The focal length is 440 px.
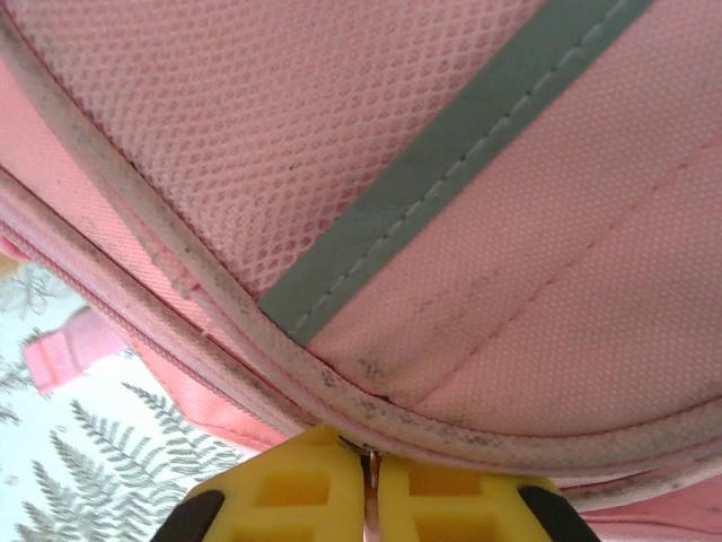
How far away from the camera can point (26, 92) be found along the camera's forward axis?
6.4cm

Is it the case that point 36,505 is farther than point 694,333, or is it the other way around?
point 36,505

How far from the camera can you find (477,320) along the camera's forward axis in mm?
63

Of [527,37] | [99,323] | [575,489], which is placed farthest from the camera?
[99,323]

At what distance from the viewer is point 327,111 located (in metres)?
0.061

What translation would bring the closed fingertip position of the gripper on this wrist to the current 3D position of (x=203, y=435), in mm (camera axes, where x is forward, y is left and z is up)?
(108, 75, -40)

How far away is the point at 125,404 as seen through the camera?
0.208m

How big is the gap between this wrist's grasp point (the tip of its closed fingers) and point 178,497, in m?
0.158

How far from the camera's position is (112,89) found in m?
0.063

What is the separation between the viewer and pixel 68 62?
2.48 inches

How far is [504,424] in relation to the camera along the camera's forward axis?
6.5 cm

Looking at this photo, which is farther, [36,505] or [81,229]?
[36,505]

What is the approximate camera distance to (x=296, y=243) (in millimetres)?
64

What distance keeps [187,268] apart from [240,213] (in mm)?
12

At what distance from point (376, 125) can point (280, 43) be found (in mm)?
18

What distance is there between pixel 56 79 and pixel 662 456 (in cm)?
10.3

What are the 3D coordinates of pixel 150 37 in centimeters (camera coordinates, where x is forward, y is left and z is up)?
(6.2, 3.0, 3.3)

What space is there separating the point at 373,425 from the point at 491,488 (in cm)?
1.9

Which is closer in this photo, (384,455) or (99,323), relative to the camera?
(384,455)

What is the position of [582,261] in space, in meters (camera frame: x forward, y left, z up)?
(0.060, -0.030, 0.001)

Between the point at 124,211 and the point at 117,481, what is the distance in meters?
0.195

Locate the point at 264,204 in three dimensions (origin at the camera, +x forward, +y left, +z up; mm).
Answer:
(64, 14, 9)

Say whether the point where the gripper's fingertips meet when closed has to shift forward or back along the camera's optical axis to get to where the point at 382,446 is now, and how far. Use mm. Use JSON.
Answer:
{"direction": "back", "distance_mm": 26}

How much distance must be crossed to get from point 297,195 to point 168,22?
0.030 m

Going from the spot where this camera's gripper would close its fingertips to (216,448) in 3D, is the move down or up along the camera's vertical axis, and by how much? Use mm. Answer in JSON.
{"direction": "down", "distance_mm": 46}

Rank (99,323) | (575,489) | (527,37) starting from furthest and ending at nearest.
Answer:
(99,323) > (575,489) > (527,37)

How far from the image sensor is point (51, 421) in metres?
0.214
